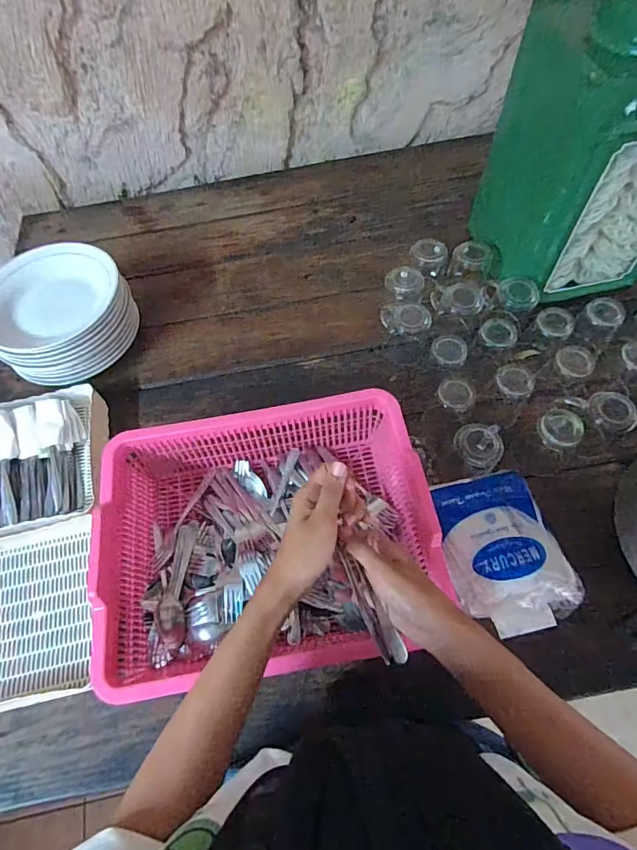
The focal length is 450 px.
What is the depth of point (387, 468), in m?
0.510
